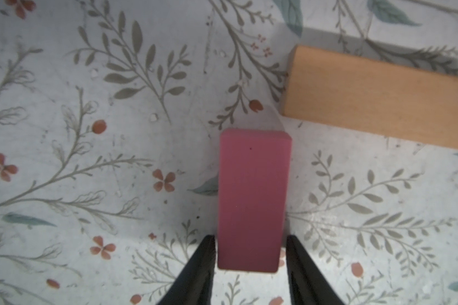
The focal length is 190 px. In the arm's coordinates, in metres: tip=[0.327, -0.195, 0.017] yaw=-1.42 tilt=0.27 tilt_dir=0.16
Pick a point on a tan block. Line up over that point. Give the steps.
Tan block: at (386, 97)
Going straight down, the gripper lands at: (249, 243)
Error right in the picture ≈ 0.051 m
Error up in the picture ≈ 0.068 m
Picture right, in the arm's axes = (cos(yaw), sin(yaw)) = (cos(-1.42), sin(-1.42)) = (0.150, -0.989)
Picture up, in the arm's axes = (-sin(yaw), cos(yaw)) = (0.989, 0.150)
Move = error right × picture right + error up × picture up = 0.051 × (0.150, -0.989) + 0.068 × (0.989, 0.150) = (0.075, -0.040) m
Goal = tip + move = (0.327, -0.195) + (0.075, -0.040) = (0.402, -0.235) m
Distance to move = √(0.075² + (-0.040)²) = 0.085 m
Already lined up (within 0.02 m)? 0.085 ≥ 0.02, so no
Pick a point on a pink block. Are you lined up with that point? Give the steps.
Pink block: at (253, 200)
Going straight down, the gripper lands at: (249, 243)
Error right in the picture ≈ 0.001 m
Error up in the picture ≈ 0.029 m
Picture right, in the arm's axes = (cos(yaw), sin(yaw)) = (cos(-1.42), sin(-1.42)) = (0.150, -0.989)
Picture up, in the arm's axes = (-sin(yaw), cos(yaw)) = (0.989, 0.150)
Move = error right × picture right + error up × picture up = 0.001 × (0.150, -0.989) + 0.029 × (0.989, 0.150) = (0.029, 0.003) m
Goal = tip + move = (0.327, -0.195) + (0.029, 0.003) = (0.356, -0.192) m
Distance to move = √(0.029² + 0.003²) = 0.029 m
Lined up (within 0.02 m)? 0.029 ≥ 0.02, so no
